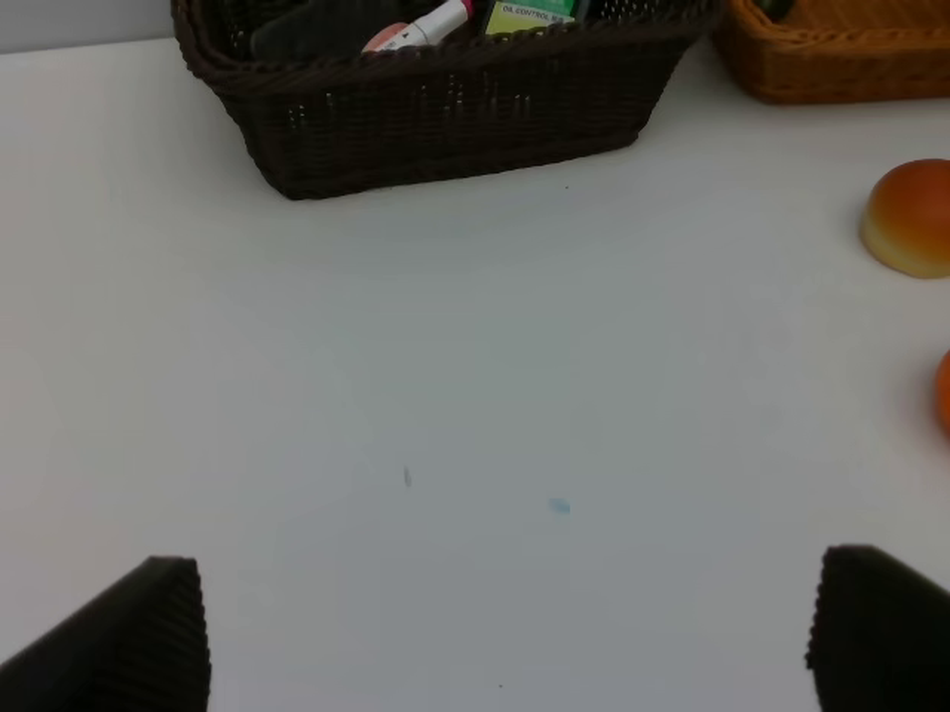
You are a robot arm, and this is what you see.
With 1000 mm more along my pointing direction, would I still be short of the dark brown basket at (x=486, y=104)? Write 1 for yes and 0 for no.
0
